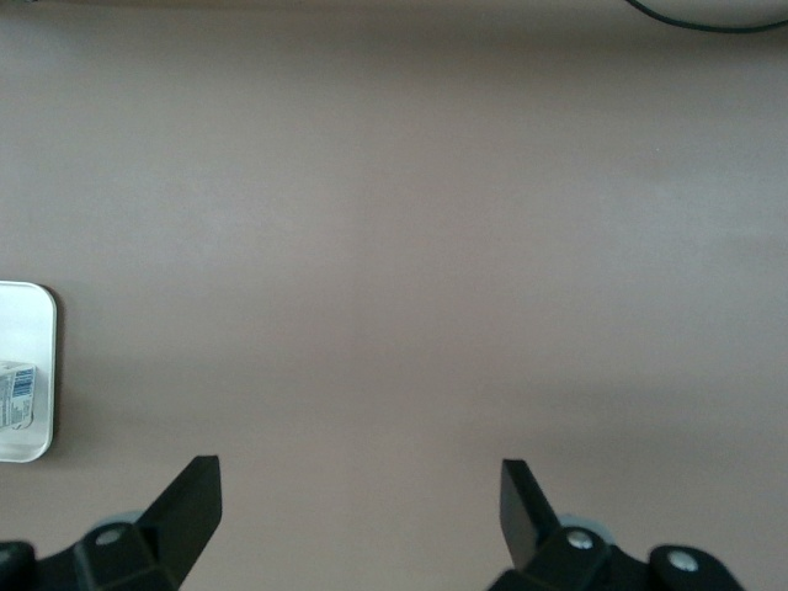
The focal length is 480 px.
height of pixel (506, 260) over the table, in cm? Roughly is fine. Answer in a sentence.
Pixel (506, 260) is 0 cm above the table.

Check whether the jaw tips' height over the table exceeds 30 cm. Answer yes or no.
yes

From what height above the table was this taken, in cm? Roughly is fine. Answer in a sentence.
The lens's height over the table is 57 cm.

